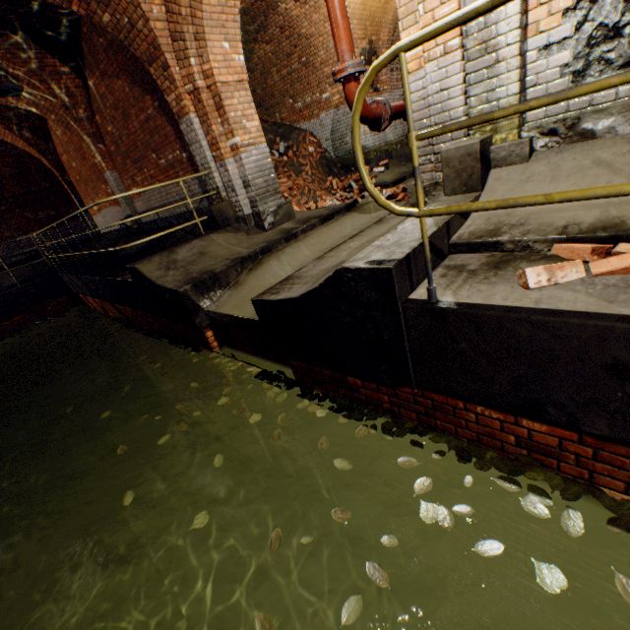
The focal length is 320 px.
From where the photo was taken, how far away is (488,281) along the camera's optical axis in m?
2.01

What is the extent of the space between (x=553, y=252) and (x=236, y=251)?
4.50 metres

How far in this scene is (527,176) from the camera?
111 inches

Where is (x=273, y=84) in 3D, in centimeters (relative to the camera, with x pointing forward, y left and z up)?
(1005, 133, 736)

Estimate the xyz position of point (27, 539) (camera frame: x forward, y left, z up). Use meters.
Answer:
(7.92, 7.24, -5.65)

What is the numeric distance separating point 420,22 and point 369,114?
0.99m

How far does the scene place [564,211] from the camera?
232 centimetres

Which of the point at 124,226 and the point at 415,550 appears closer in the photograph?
the point at 415,550

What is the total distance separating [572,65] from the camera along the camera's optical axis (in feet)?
8.57

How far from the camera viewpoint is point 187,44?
4949mm

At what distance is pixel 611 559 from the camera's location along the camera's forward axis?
209 centimetres

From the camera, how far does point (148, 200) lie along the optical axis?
28.8 feet

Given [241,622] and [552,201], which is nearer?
[552,201]

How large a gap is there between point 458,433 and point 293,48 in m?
10.7

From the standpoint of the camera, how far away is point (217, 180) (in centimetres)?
610

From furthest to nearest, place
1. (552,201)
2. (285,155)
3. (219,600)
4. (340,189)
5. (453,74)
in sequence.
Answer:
(285,155) → (340,189) → (219,600) → (453,74) → (552,201)

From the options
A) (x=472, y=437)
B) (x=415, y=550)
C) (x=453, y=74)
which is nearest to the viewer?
(x=472, y=437)

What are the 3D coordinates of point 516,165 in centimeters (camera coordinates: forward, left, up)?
(294, -188, 139)

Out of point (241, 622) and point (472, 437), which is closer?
point (472, 437)

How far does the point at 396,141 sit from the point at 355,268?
994cm

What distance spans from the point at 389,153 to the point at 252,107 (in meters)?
5.88

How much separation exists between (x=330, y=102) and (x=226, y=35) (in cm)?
507

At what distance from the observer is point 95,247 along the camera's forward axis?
12.5 m
